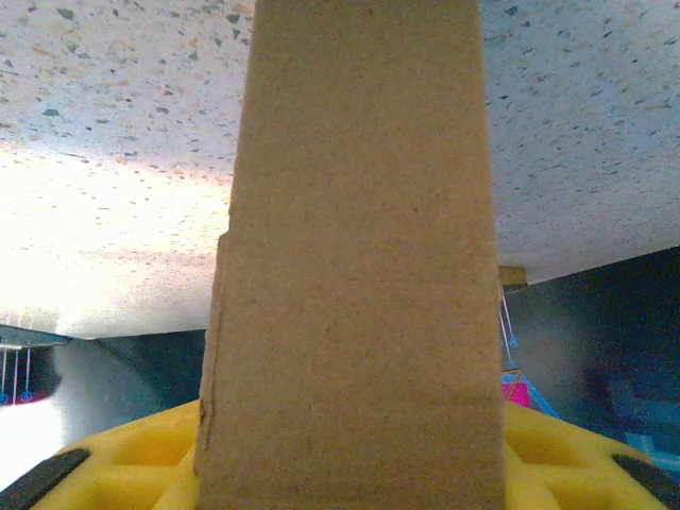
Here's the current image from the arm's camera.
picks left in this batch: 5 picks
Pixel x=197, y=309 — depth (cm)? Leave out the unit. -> 51.5
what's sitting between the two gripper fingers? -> A brown cardboard piece is between the yellow fingers.
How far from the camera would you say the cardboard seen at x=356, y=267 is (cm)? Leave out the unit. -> 5.8
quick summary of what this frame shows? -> A yellow gripper has a plain brown cardboard object between its fingers, with a pale speckled surface behind it.
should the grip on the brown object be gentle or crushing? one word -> Gentle
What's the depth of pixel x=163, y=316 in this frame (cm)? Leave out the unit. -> 53.6
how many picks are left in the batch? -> 5 picks
